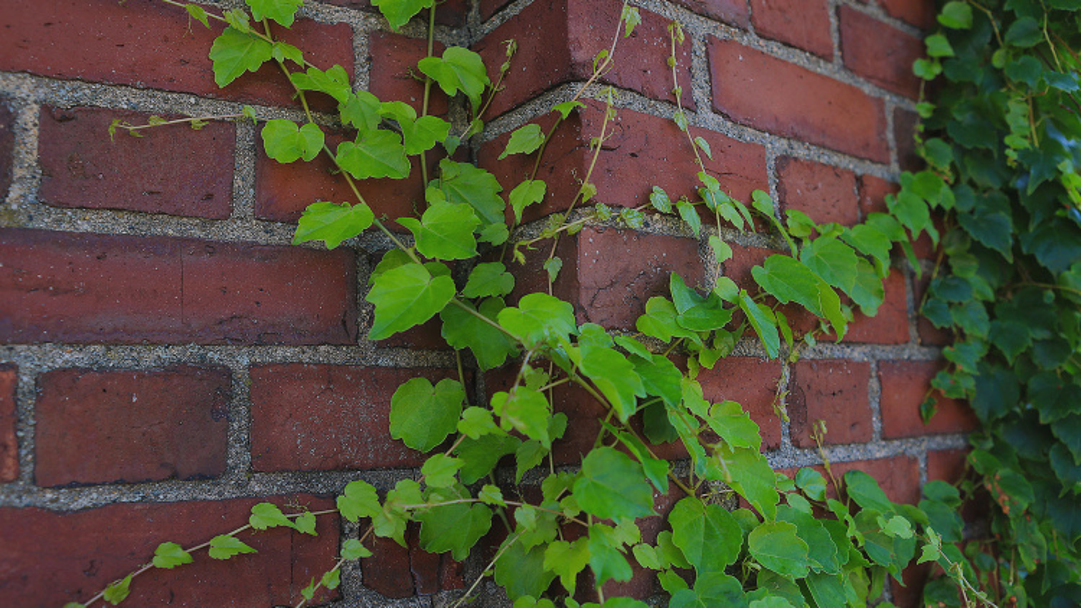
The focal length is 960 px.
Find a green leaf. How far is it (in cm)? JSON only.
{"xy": [407, 298], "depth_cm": 45.4}
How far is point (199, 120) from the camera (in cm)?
48.4
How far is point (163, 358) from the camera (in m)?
0.460
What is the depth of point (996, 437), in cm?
68.0
